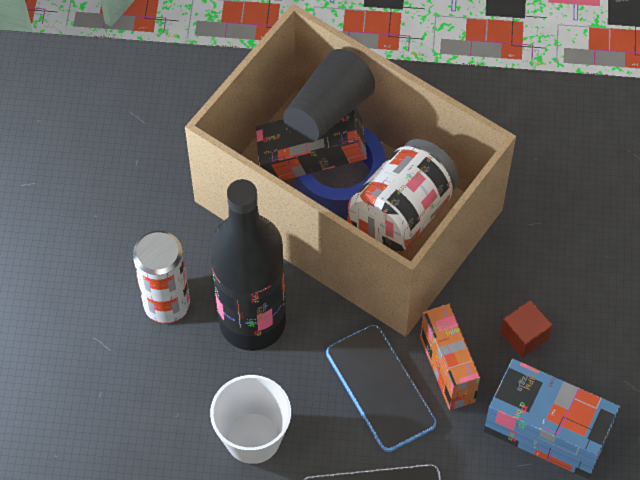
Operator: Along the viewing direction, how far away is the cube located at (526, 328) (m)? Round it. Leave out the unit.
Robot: 2.0
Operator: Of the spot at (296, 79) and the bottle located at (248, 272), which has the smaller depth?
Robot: bottle located at (248, 272)
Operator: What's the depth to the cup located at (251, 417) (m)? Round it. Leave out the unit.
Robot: 2.0
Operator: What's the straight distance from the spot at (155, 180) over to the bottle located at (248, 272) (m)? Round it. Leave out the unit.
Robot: 0.3
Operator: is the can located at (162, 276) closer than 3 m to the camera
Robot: Yes.
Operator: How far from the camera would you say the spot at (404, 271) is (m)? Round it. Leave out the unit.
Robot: 1.9
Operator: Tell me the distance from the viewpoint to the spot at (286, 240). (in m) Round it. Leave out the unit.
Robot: 2.0
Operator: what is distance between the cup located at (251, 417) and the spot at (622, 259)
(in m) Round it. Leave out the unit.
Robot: 0.5
